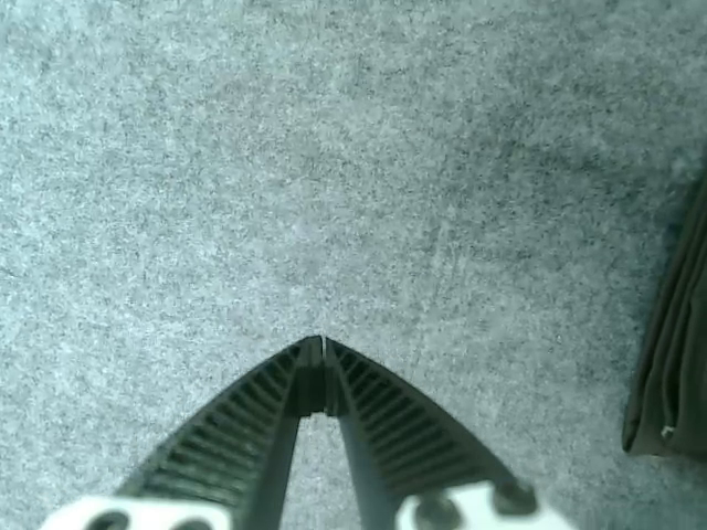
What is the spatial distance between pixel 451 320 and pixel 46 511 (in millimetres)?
251

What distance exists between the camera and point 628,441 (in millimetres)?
240

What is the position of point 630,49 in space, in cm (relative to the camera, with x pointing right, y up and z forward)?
(12.3, 9.6, 22.0)

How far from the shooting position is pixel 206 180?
0.25 metres

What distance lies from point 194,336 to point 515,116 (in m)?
0.19

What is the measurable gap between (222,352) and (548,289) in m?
0.17

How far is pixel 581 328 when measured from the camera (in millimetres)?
237

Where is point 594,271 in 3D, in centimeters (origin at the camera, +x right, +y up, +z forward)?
(11.3, -0.2, 23.3)

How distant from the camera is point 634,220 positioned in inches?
8.99

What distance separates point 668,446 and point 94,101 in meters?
0.32

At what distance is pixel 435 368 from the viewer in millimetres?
247

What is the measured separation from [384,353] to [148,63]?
0.18 meters

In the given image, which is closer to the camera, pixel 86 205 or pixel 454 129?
pixel 454 129

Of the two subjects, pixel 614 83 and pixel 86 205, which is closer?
pixel 614 83

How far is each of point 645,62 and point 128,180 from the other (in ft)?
0.82

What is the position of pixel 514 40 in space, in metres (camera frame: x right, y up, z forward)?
(0.073, 0.101, 0.223)

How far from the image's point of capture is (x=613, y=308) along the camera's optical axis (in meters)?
0.23

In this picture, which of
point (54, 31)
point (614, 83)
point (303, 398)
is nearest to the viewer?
point (303, 398)

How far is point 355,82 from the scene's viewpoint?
0.23 metres

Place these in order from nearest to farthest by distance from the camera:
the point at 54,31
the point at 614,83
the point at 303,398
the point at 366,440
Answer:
the point at 366,440 → the point at 303,398 → the point at 614,83 → the point at 54,31

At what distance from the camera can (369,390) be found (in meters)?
0.11

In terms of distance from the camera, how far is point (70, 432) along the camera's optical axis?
0.897 ft
